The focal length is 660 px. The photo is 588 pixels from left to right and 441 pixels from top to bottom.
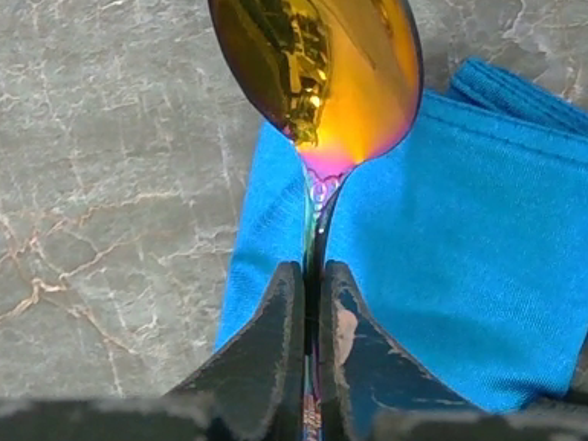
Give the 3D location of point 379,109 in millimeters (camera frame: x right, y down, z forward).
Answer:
(17, -21, 126)

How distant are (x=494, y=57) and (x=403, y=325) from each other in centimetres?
8.1

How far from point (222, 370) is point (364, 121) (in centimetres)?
5.8

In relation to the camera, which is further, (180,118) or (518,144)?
(180,118)

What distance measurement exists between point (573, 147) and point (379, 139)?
0.057 m

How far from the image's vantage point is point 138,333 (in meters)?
0.235

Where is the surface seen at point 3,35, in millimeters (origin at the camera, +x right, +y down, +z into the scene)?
(-104, -67, 239)

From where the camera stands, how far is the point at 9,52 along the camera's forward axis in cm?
23.9

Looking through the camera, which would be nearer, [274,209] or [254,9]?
[254,9]

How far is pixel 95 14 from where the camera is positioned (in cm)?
22.6

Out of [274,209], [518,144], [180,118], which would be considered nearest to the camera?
[518,144]

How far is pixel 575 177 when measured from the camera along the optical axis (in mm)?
157

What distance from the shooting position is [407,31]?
120 mm

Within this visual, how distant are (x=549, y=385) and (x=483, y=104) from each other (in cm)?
7.3

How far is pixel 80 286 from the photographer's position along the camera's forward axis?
0.240m

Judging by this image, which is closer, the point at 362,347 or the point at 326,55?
the point at 362,347

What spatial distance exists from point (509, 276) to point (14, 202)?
17.6cm

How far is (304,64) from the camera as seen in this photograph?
12.2cm

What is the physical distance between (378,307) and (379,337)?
0.086 meters

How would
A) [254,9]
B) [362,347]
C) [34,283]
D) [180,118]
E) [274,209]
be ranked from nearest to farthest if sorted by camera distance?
[362,347], [254,9], [274,209], [180,118], [34,283]

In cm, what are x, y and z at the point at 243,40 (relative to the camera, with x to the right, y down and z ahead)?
(-0.9, -3.4, 12.3)

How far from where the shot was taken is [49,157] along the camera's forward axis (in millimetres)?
239

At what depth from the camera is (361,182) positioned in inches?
7.24
